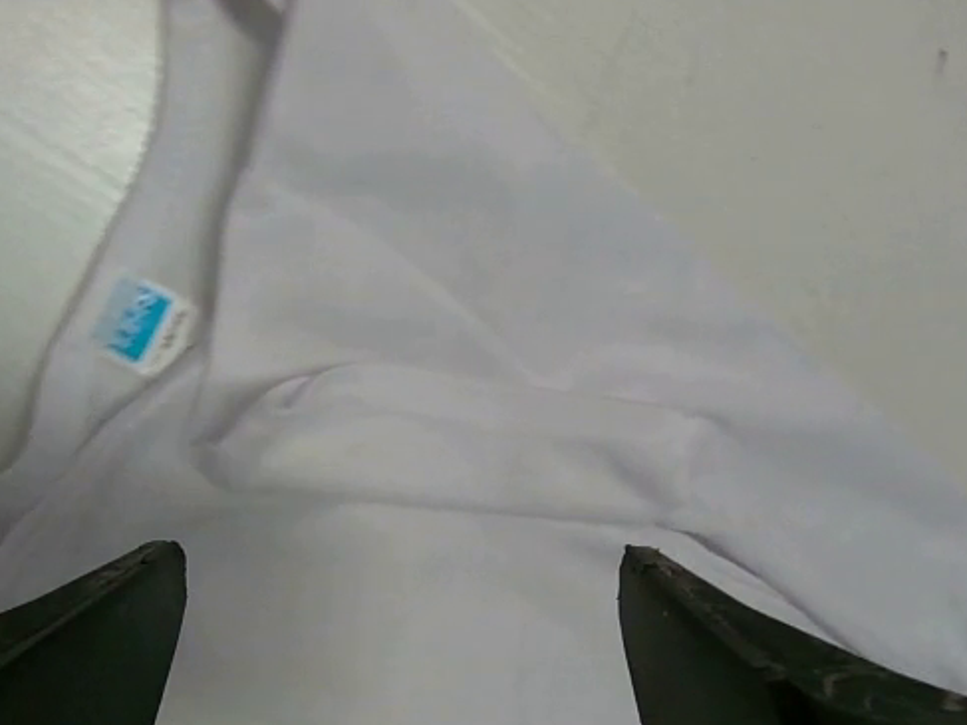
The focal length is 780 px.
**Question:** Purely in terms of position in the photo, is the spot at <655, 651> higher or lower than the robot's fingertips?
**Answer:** lower

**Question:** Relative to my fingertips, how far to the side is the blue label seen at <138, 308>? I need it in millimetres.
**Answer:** left 77 mm

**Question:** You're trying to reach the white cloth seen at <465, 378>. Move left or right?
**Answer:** right

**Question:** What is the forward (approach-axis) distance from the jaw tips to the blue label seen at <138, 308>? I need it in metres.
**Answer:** ~0.094 m

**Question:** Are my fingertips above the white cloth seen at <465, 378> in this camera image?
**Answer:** no

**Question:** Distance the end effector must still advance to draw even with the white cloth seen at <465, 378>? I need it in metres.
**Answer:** ~0.114 m

